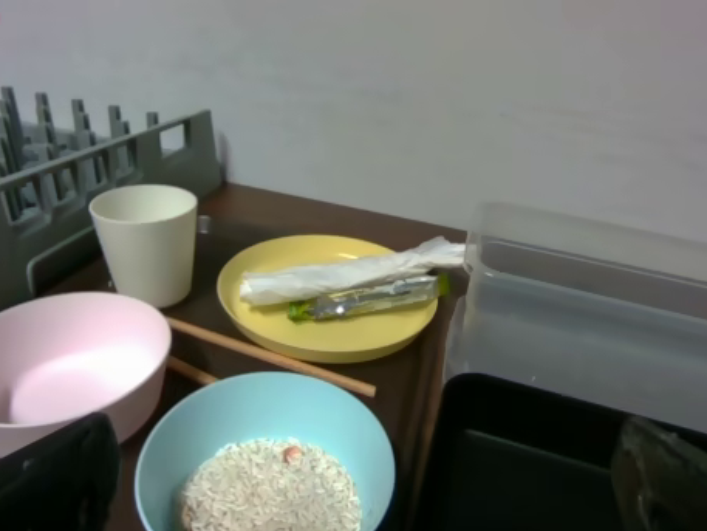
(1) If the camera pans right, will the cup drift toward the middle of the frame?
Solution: no
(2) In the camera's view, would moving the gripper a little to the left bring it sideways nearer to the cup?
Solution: yes
